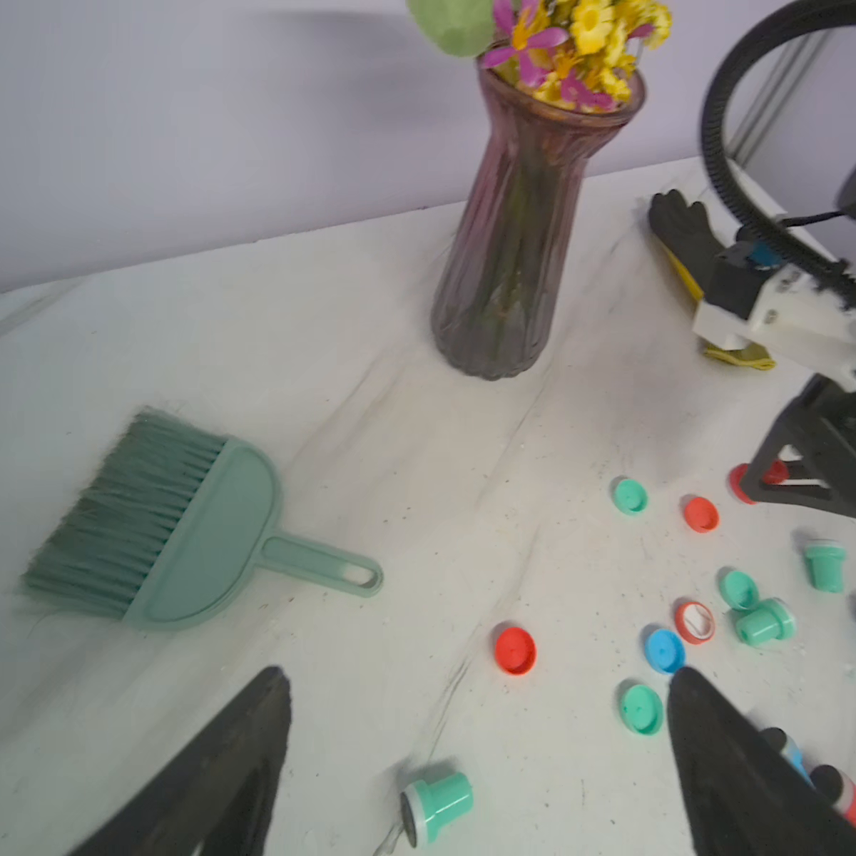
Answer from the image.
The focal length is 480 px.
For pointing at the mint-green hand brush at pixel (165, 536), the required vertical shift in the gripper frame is down.
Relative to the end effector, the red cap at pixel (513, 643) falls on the right.
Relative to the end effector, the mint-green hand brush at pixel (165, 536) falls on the left.
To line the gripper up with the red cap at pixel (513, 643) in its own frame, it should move 2 cm right and 17 cm down.
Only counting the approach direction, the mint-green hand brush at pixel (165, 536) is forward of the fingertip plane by 17 cm.
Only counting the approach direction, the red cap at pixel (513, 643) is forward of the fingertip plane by 16 cm.
